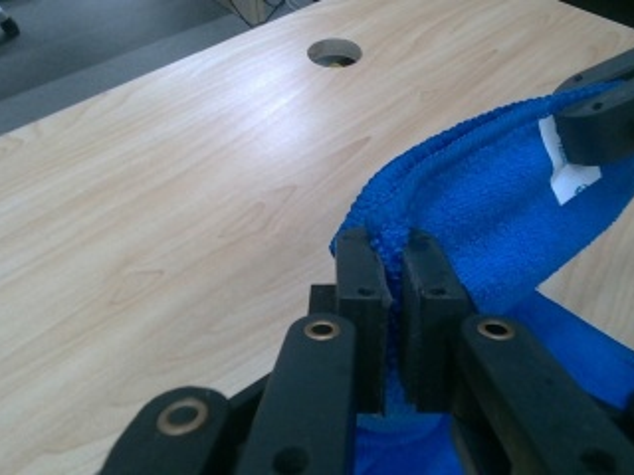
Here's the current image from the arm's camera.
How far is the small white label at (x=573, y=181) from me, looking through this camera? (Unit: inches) 5.4 inches
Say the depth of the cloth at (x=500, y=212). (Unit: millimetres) 115 millimetres
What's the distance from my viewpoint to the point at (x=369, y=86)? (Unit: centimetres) 35.7 centimetres
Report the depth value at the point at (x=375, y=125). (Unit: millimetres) 326 millimetres
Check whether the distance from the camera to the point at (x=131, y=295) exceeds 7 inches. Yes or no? Yes
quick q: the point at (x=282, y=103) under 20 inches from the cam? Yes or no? Yes
